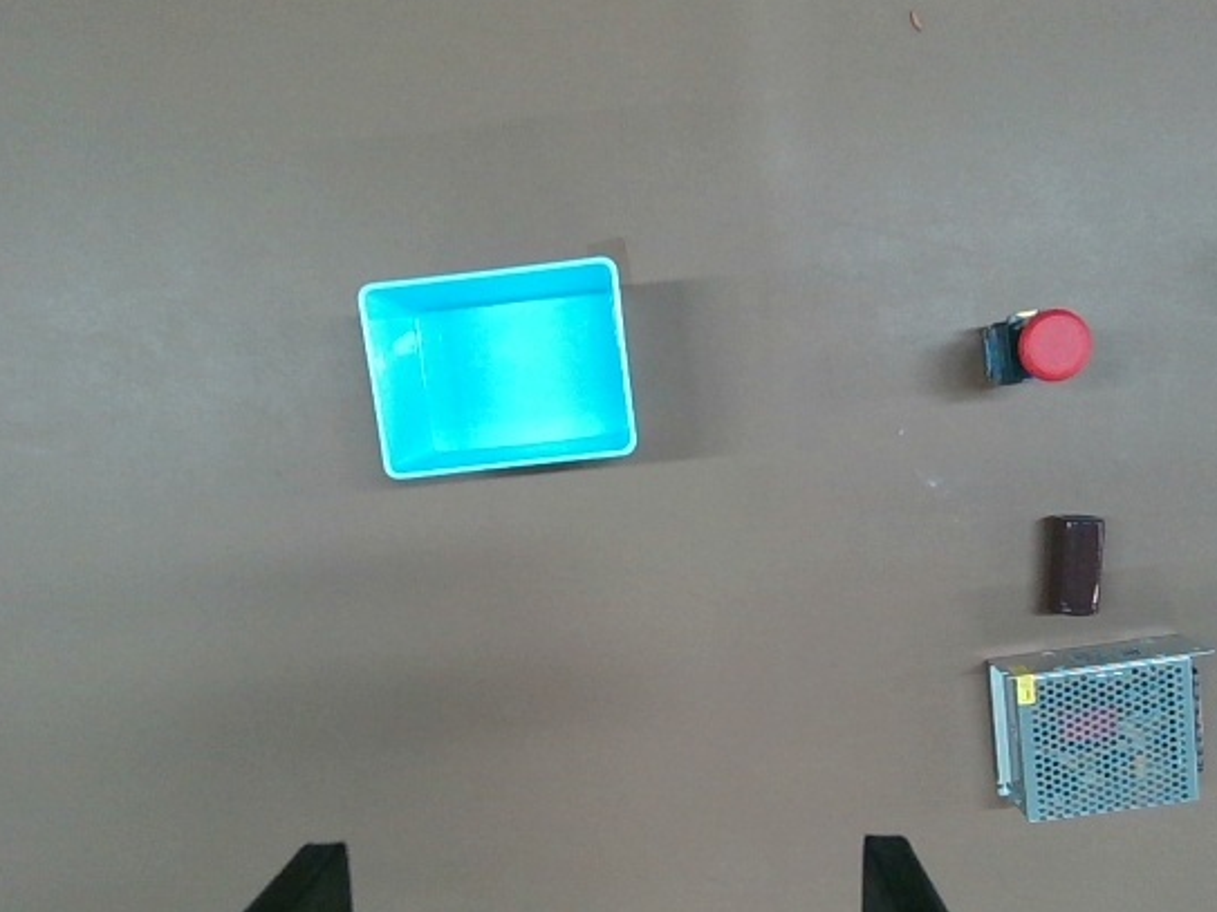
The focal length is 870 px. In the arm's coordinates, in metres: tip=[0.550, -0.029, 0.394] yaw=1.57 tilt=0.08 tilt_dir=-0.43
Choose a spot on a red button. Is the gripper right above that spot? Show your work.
Red button: at (1054, 341)
Spot straight below the gripper: (672, 525)
Error right in the picture ≈ 0.212 m
Error up in the picture ≈ 0.109 m
Picture right, in the arm's axes = (cos(yaw), sin(yaw)) = (cos(1.57), sin(1.57)) = (0.001, 1.000)
Picture up, in the arm's axes = (-sin(yaw), cos(yaw)) = (-1.000, 0.001)
Move = error right · picture right + error up · picture up = 0.212 · (0.001, 1.000) + 0.109 · (-1.000, 0.001) = (-0.109, 0.212) m
Goal = tip + move = (0.550, -0.029) + (-0.109, 0.212) = (0.441, 0.183) m
Length of the move = √((-0.109)² + 0.212²) = 0.238 m
Lined up (within 0.02 m)? 0.238 ≥ 0.02, so no
